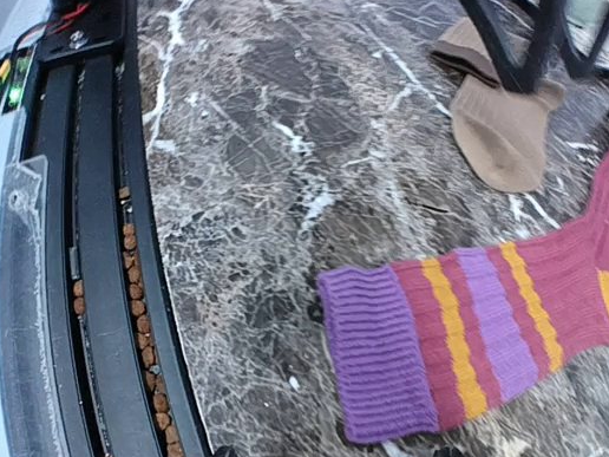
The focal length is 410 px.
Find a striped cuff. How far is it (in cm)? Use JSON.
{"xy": [385, 391], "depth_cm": 15.9}
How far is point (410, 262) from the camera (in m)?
0.196
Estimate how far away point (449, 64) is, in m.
0.289
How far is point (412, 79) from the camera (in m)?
0.272
